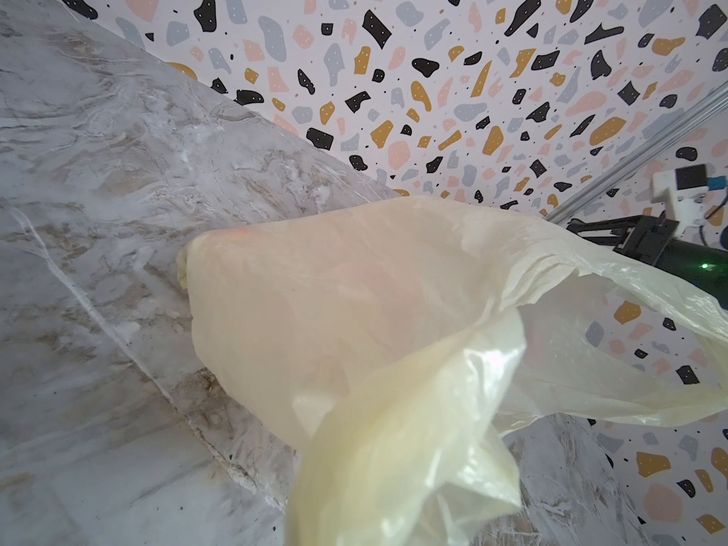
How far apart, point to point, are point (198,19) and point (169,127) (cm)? 18.5 centimetres
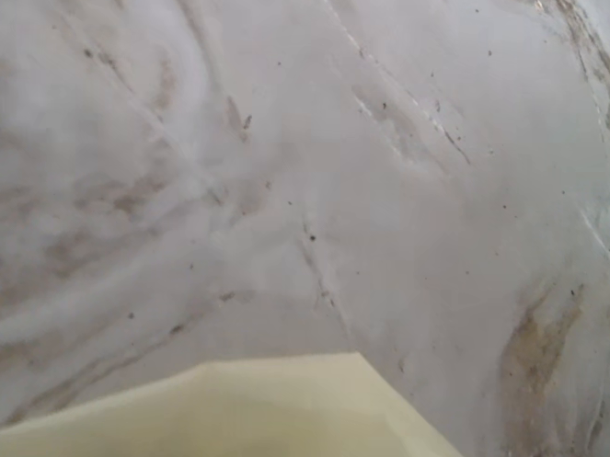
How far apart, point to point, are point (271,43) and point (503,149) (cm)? 8.8 centimetres
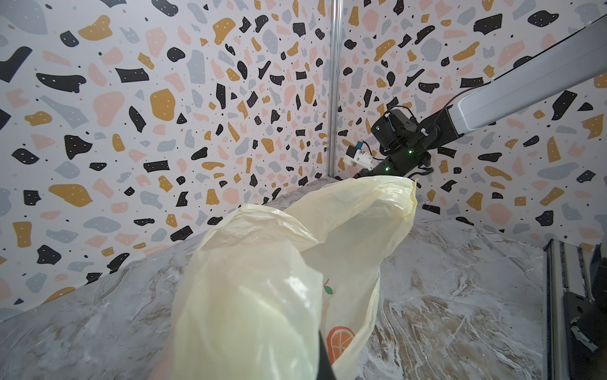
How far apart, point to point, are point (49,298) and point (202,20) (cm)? 65.8 centimetres
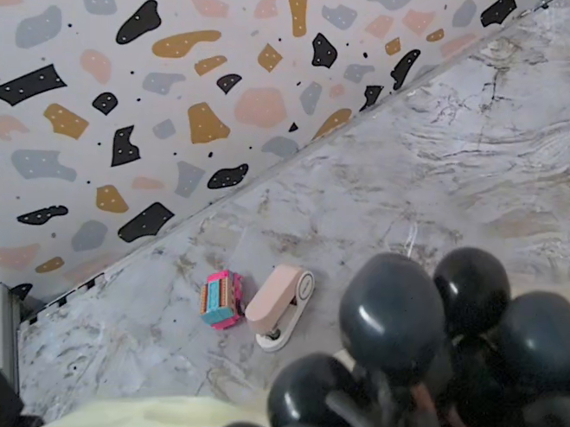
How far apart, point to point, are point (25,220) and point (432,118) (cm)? 42.3 centimetres
